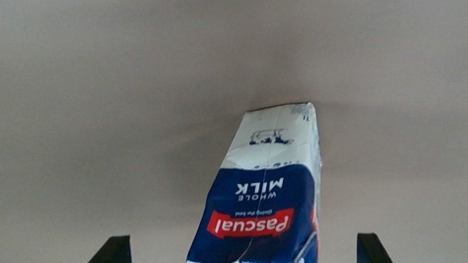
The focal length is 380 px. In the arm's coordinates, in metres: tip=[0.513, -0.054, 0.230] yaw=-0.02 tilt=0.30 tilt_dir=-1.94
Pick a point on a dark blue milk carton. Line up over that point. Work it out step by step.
Dark blue milk carton: at (252, 255)
Where the gripper would land: (280, 69)
Offset right in the picture ~ -0.004 m
Offset up in the picture ~ -0.049 m
Picture right, in the arm's axes = (cos(yaw), sin(yaw)) = (cos(-0.02), sin(-0.02)) = (1.000, -0.020)
Picture up, in the arm's axes = (-sin(yaw), cos(yaw)) = (0.020, 1.000)
Move = offset right * picture right + offset up * picture up = -0.004 * (1.000, -0.020) + (-0.049) * (0.020, 1.000) = (-0.005, -0.049) m
Target = tip + move = (0.513, -0.054) + (-0.005, -0.049) = (0.508, -0.103) m
Distance to move = sqrt((-0.005)**2 + (-0.049)**2) = 0.049 m
Lined up before moving (within 0.02 m)? 0.049 >= 0.02, so no
